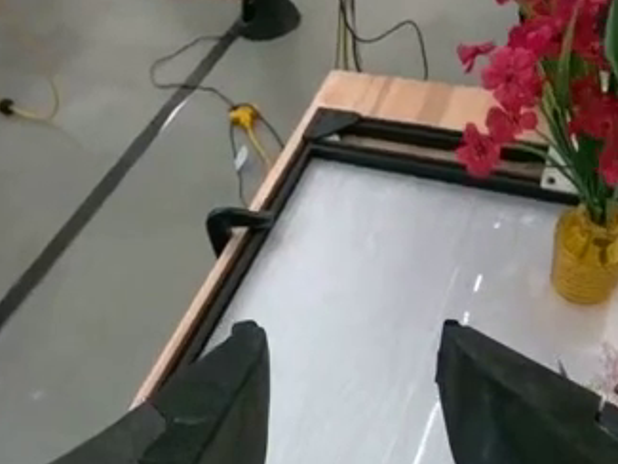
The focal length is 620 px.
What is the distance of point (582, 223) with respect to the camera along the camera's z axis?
1.841 ft

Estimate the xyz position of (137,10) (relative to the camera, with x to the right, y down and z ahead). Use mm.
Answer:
(-810, -1047, 2907)

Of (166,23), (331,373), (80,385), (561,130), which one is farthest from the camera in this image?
(166,23)

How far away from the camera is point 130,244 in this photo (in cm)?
193.4

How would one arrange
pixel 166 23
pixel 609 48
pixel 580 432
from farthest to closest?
pixel 166 23 → pixel 609 48 → pixel 580 432

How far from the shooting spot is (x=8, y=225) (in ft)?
6.821

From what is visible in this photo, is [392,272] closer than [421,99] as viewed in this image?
Yes

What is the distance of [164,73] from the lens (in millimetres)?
2541

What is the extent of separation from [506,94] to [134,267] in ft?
5.303

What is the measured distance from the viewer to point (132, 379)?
1.615m

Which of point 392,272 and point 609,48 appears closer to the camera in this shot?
point 609,48

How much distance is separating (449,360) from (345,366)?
516mm

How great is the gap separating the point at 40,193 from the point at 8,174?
0.201 m

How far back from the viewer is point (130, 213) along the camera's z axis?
6.645 feet

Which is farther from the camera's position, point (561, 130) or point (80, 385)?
point (80, 385)

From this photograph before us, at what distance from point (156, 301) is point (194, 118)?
82.5 cm

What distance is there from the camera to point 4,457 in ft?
4.982

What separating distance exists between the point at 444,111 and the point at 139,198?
146.7cm

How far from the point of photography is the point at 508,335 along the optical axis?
60.1cm

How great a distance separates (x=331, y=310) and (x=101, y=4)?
9.315 feet

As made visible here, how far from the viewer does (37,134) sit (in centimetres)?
239.3

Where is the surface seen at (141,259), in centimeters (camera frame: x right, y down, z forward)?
(-51.5, 8.5, 188.4)

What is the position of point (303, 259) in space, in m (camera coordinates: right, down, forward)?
(-0.007, 0.031, 0.697)
